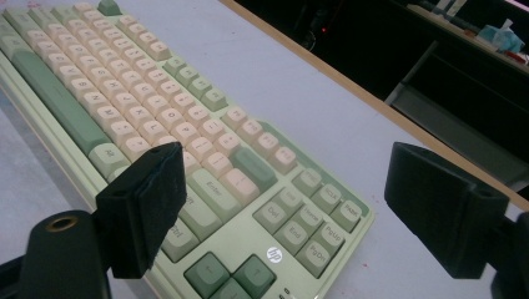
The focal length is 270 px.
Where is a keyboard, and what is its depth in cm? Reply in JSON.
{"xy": [111, 96], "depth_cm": 21.4}
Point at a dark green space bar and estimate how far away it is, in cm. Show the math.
Position in the image: (86, 133)
Edge pixels: (49, 108), (69, 92)
Apparent size = sqrt((69 - 49)**2 + (108 - 92)**2) = 26 px
True size ~ 1.8 cm
Depth = focal length * true size / apparent size = 270 * 1.8 / 26 = 18.7 cm
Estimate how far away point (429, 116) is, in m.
1.516
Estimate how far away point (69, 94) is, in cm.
20.2
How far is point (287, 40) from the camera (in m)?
0.558
